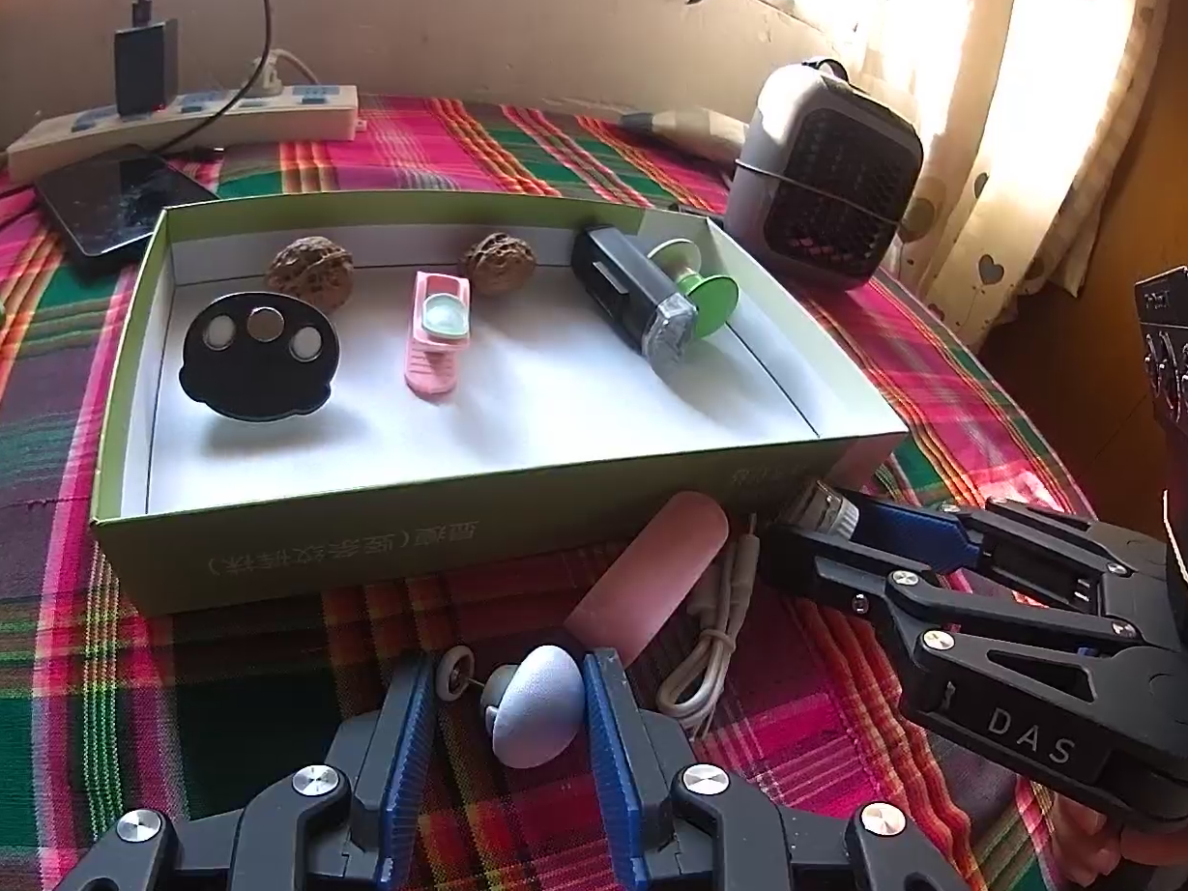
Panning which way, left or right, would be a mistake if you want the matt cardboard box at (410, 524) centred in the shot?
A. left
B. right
B
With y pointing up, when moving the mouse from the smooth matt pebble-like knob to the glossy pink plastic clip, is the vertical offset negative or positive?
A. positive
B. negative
A
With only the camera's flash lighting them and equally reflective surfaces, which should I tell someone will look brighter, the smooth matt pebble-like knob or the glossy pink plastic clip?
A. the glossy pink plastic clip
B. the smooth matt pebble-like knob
B
